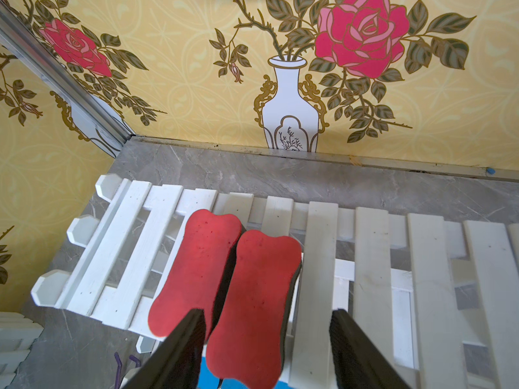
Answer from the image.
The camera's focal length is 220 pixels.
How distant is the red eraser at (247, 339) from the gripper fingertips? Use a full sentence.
The red eraser at (247, 339) sits 1.9 cm from the gripper's fingertips.
